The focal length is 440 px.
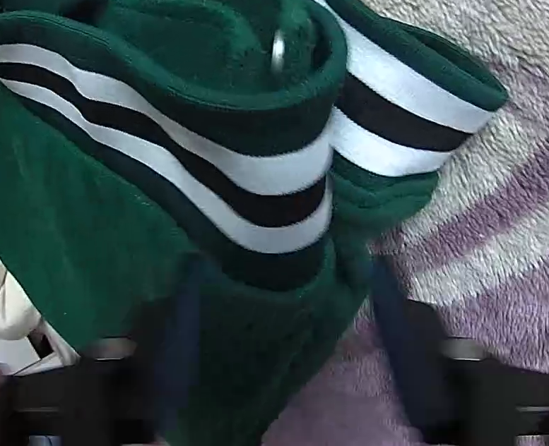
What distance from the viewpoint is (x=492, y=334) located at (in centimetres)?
21.9

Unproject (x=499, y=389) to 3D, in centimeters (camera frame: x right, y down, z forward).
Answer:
(4.1, 3.3, 7.1)

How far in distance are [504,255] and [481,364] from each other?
0.137 m

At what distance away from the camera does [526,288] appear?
19.4cm

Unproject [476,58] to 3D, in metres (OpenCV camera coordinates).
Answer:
(0.087, -0.068, 0.164)

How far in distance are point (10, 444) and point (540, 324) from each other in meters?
0.230

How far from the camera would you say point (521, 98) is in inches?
6.27

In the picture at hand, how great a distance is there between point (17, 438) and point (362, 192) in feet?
0.468

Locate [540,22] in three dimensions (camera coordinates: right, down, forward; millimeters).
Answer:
(108, -77, 139)

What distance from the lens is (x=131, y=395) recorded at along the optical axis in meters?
0.079

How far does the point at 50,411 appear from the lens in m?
0.073

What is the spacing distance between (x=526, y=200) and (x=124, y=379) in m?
0.178

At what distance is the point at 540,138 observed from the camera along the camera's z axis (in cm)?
16.1

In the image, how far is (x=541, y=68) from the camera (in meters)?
0.148

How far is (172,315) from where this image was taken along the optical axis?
0.322 feet

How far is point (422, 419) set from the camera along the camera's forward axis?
0.238 ft
